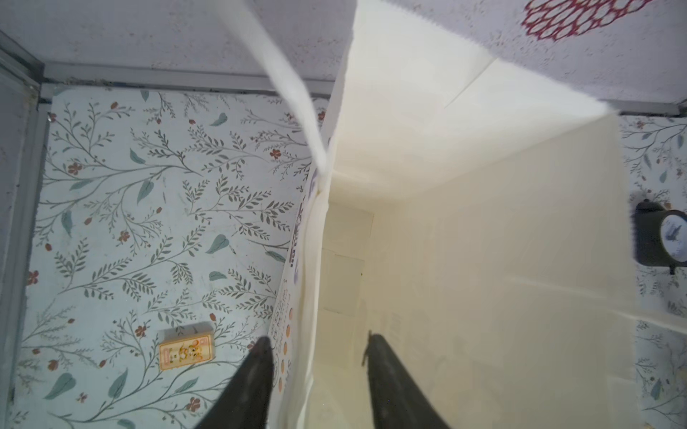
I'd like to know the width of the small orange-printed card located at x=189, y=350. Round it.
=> Roughly 0.03 m.
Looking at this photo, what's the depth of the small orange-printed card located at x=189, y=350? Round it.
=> Roughly 0.30 m.
